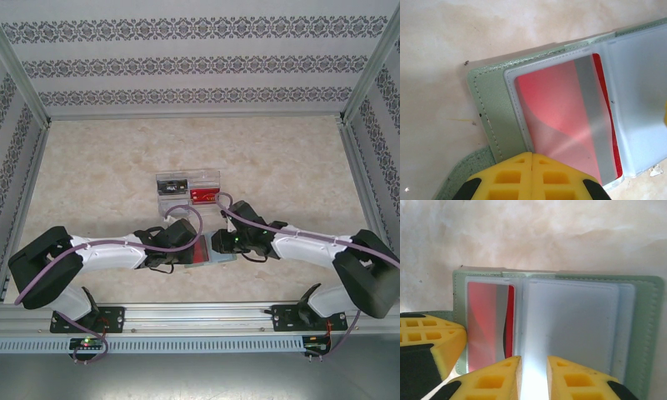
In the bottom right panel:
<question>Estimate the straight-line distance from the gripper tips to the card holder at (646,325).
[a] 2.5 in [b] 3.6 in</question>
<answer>[a] 2.5 in</answer>
